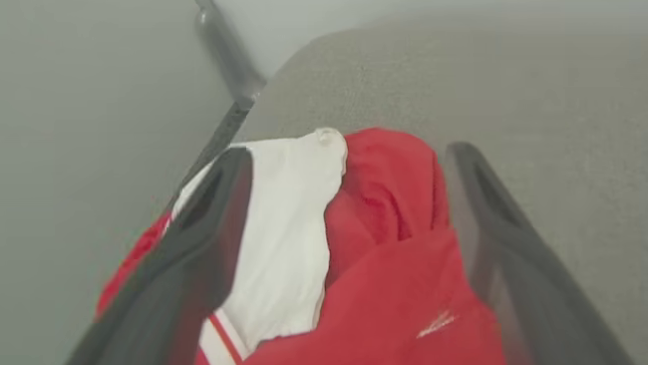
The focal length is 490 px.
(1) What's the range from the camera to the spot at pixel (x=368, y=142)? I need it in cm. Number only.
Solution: 32.7
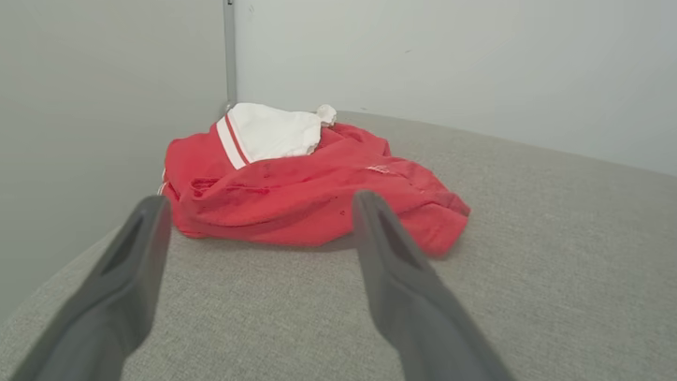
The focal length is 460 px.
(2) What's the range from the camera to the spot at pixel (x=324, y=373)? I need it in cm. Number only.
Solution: 25.6
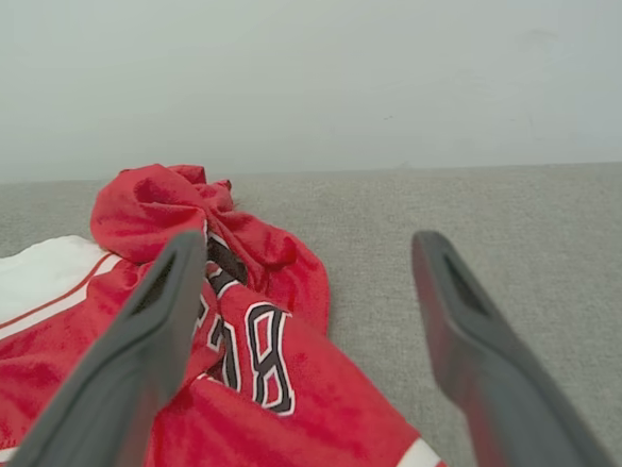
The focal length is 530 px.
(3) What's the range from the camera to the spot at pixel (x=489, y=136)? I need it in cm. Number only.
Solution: 63.1
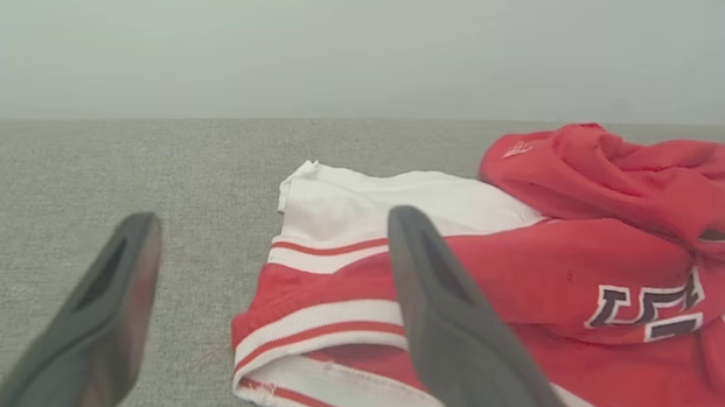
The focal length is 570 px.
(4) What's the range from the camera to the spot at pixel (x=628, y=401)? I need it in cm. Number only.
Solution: 23.9
